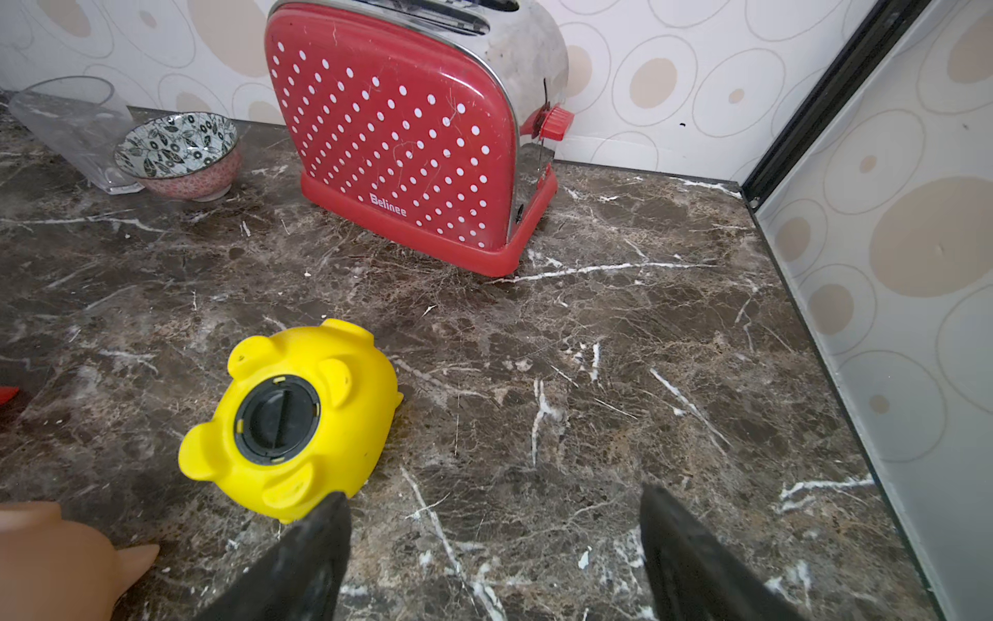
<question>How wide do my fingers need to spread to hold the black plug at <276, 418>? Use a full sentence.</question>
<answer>To fit around the black plug at <276, 418>, the fingers should spread 4.5 centimeters.</answer>
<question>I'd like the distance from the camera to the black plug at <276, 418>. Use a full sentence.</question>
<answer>Measured from the camera, the black plug at <276, 418> is 20.2 centimeters away.</answer>
